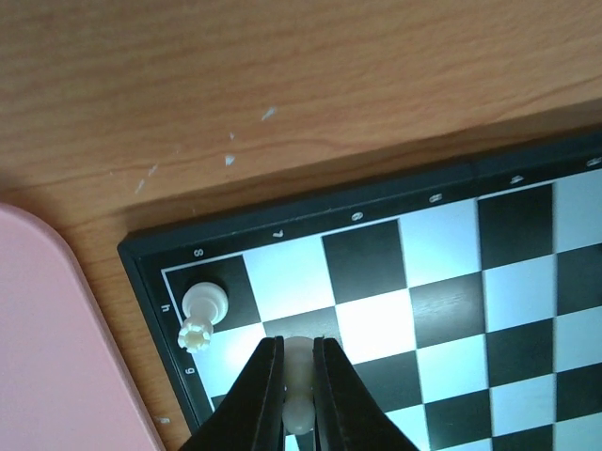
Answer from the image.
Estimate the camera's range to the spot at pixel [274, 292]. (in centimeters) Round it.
15 cm

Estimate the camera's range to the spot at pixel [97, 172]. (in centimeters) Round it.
15 cm

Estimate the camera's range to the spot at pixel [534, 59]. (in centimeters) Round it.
15 cm

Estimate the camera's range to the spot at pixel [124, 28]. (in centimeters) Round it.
13 cm

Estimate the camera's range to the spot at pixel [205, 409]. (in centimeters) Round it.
17 cm

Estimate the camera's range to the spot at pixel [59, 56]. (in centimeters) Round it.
13 cm

